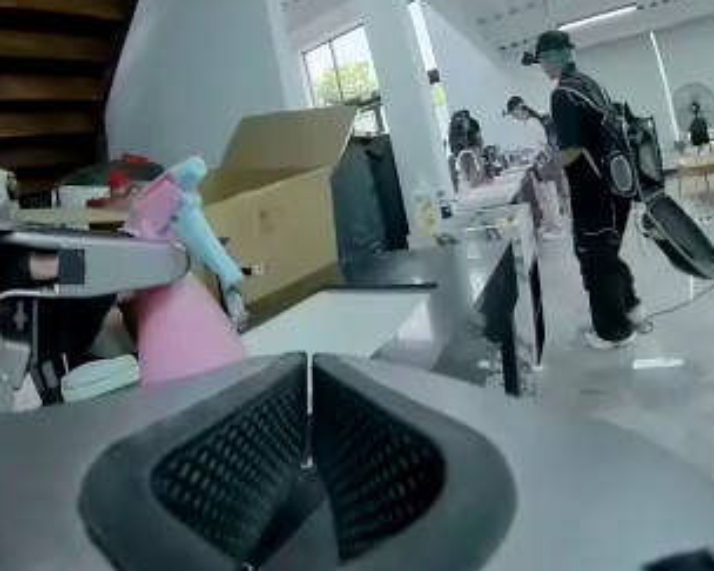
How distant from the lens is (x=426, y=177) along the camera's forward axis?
1.829 meters

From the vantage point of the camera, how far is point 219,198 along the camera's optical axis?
1156mm

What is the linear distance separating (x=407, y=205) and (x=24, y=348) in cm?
190.8

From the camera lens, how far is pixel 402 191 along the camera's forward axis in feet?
6.313

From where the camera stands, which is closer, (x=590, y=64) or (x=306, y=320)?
(x=306, y=320)

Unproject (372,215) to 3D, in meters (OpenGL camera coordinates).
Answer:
(0.083, 0.359, -1.826)

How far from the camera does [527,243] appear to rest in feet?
4.318

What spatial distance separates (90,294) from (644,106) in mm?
5215

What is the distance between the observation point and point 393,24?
1528 mm

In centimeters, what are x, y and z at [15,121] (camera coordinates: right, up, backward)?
(-189.3, 76.1, -128.9)

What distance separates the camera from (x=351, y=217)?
1.677 meters

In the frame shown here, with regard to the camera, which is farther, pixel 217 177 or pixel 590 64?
pixel 590 64

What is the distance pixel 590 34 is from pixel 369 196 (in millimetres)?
3950

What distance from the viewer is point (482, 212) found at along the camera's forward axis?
5.083ft

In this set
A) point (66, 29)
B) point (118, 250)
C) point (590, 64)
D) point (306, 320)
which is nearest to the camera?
point (118, 250)

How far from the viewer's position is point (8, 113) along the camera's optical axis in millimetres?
1246

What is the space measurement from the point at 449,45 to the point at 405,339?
390.1 cm

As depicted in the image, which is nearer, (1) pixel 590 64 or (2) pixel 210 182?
(2) pixel 210 182

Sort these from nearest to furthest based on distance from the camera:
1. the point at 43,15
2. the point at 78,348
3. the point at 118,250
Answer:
the point at 118,250 → the point at 78,348 → the point at 43,15

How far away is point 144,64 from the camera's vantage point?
1.411 m

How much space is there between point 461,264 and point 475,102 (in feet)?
11.711

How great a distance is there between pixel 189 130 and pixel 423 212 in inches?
44.89

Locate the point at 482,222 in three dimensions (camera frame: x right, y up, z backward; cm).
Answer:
(51.0, 23.6, -139.9)
